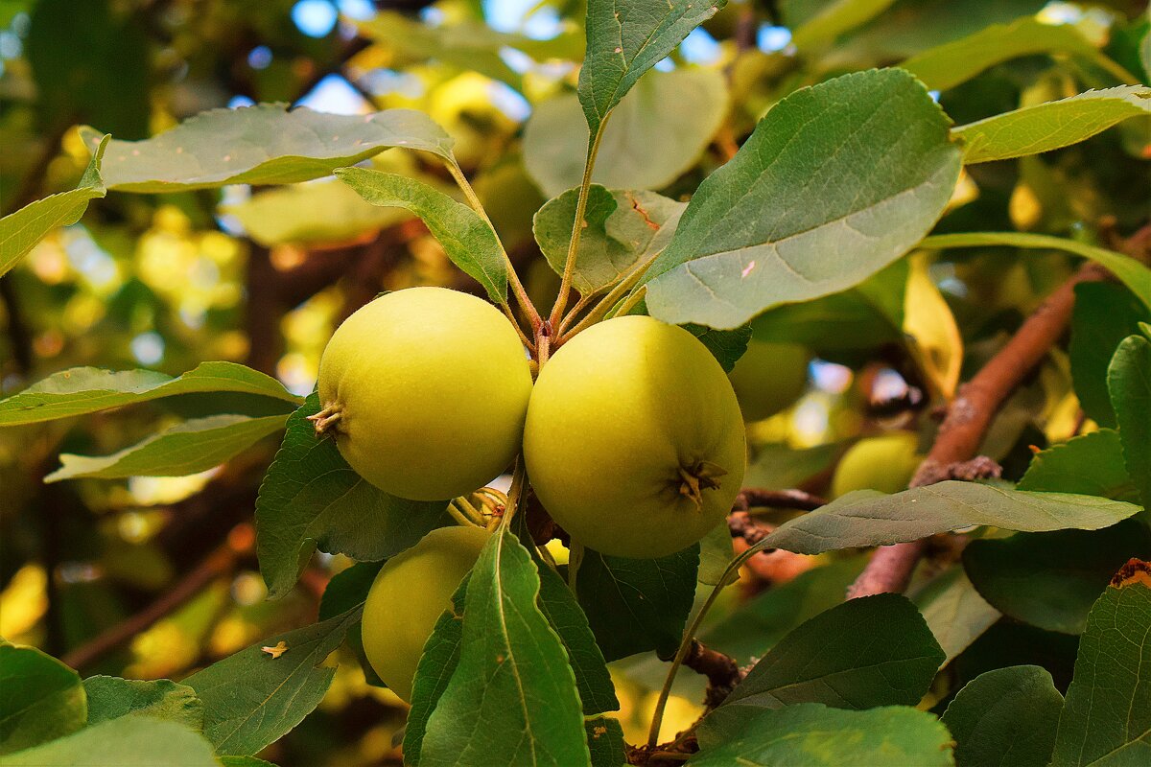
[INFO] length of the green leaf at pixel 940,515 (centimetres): 6.9
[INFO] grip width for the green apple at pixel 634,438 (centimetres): 4.1
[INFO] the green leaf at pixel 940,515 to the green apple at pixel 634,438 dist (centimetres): 6.4
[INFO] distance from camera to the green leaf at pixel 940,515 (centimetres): 29.2
